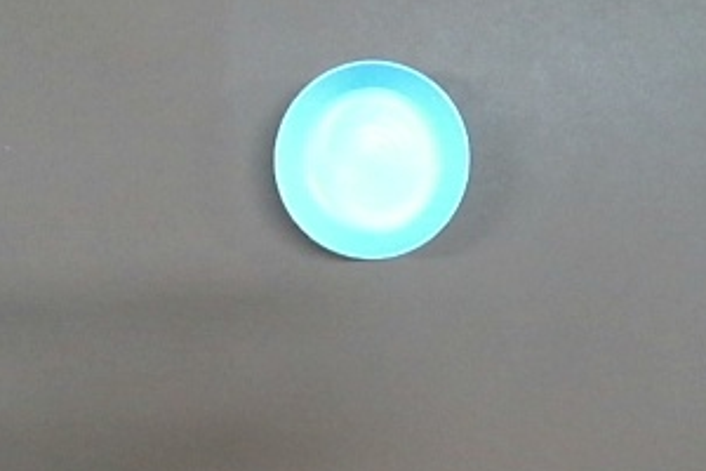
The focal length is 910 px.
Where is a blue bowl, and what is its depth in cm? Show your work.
Location: (370, 147)
Edge pixels: (373, 62), (373, 257)
Size in the image = 257 − 62 = 195 px
Physical size ≈ 12.2 cm
Distance from the camera = focal length × physical size ÷ size in the image = 910 × 12.2 ÷ 195 = 56.9 cm
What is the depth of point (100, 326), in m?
0.632
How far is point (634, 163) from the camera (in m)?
0.592
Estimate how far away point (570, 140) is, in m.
0.590
